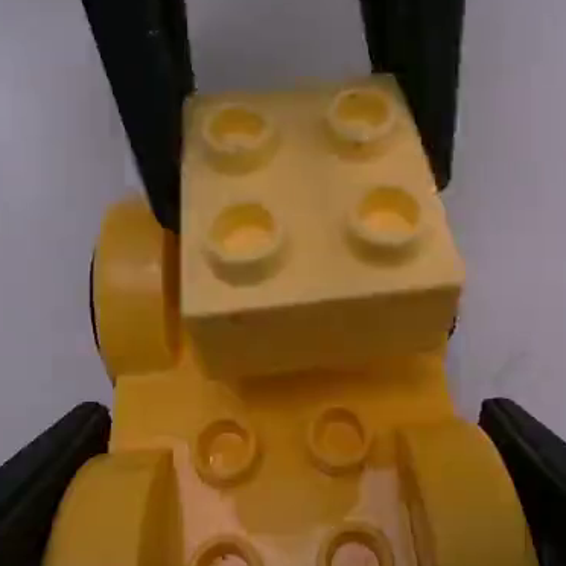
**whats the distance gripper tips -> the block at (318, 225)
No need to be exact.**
0.04m

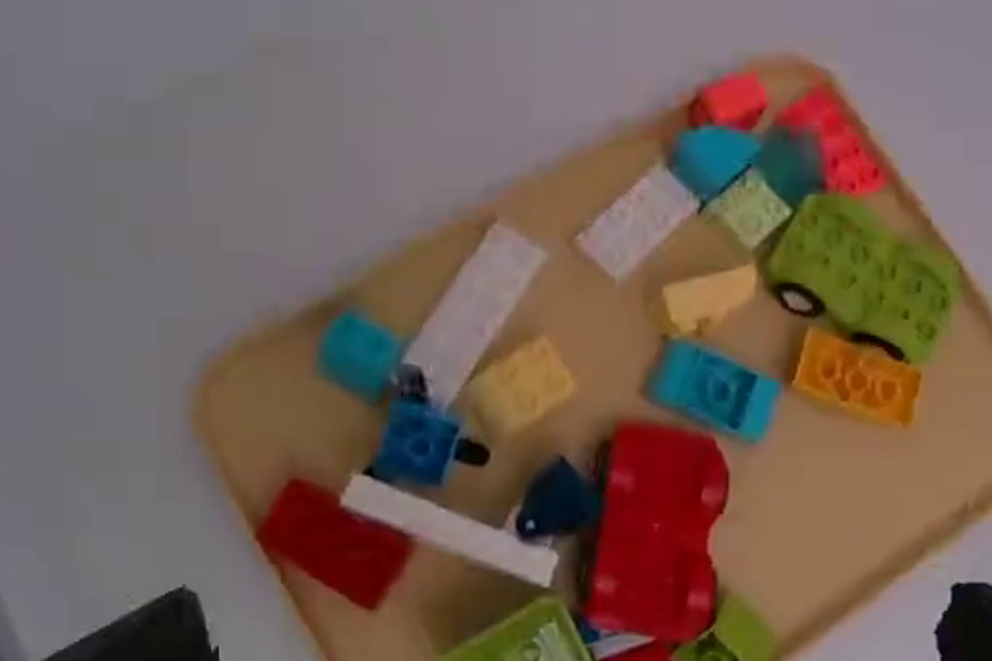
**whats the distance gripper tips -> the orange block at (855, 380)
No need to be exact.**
0.32m

